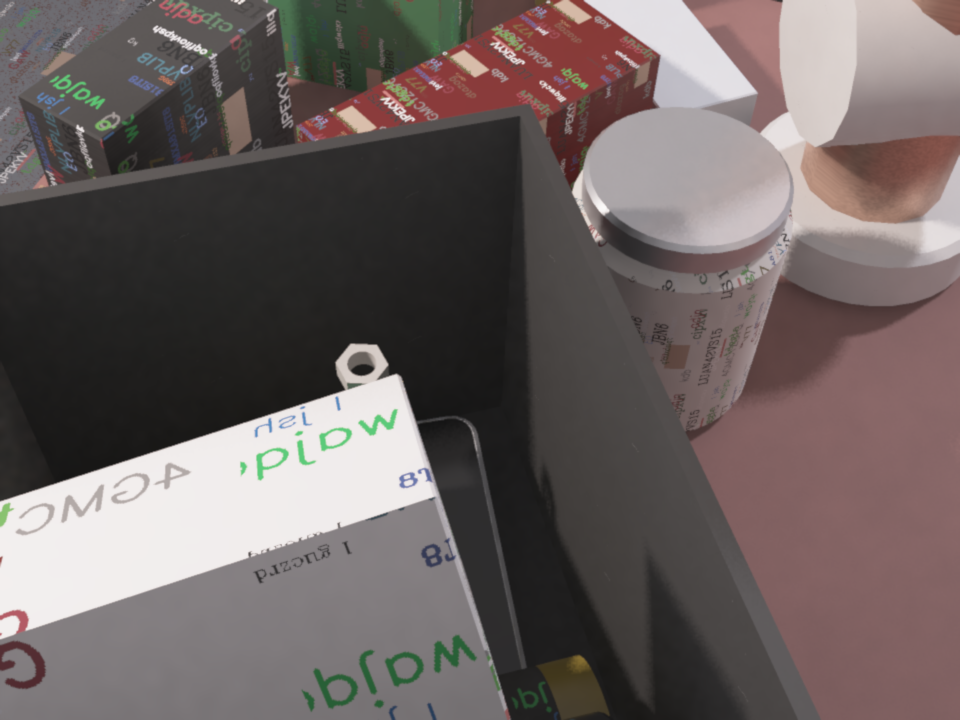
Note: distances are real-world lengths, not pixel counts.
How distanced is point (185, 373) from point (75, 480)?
14.7cm

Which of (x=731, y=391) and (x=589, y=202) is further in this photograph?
(x=731, y=391)

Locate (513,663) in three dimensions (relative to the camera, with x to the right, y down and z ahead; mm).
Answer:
(12, 108, 441)

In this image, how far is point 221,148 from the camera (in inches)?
17.76

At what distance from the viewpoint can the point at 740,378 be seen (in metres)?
0.535

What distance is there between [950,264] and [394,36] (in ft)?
0.984

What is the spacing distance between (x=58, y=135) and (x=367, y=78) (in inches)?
11.33

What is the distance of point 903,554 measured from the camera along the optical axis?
51.4 centimetres

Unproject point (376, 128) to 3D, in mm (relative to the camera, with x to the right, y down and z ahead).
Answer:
(-45, -101, 541)

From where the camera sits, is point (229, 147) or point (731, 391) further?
point (731, 391)

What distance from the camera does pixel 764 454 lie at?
1.782 ft

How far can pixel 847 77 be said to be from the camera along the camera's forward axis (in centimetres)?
50.5

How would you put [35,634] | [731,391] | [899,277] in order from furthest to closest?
[899,277]
[731,391]
[35,634]

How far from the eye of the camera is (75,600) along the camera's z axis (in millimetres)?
283

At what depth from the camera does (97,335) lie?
1.461ft

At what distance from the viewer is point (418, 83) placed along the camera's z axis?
561 mm

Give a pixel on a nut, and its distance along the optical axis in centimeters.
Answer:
[361, 357], 44.4 centimeters

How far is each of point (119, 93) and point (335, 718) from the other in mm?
220
